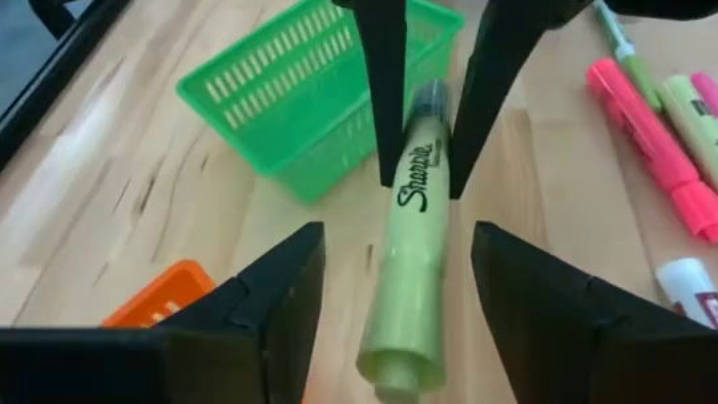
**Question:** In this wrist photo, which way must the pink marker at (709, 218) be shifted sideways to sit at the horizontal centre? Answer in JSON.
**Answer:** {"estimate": "left"}

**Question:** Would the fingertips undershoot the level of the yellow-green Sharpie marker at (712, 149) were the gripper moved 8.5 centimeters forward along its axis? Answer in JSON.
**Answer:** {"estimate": true}

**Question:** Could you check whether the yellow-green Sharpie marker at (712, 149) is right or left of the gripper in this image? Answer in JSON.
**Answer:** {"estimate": "right"}

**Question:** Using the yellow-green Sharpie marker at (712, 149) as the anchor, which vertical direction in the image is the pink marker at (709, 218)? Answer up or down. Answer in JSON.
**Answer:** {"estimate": "down"}

